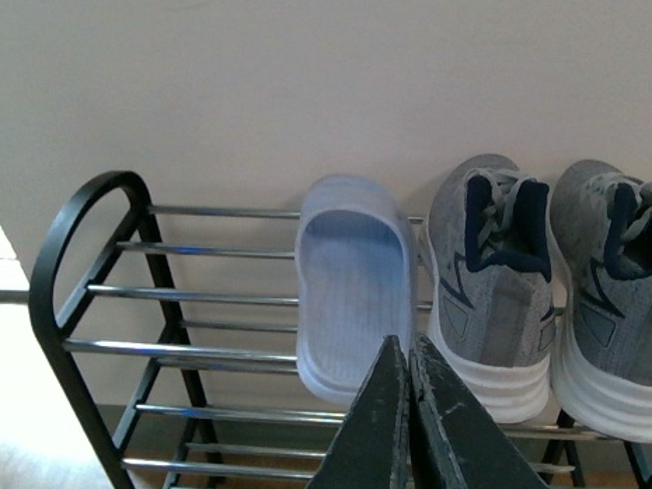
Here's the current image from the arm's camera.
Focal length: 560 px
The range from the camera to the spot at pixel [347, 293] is 17 inches.
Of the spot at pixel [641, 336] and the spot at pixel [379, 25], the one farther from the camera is the spot at pixel [379, 25].
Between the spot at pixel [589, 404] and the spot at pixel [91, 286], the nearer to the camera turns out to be the spot at pixel [589, 404].
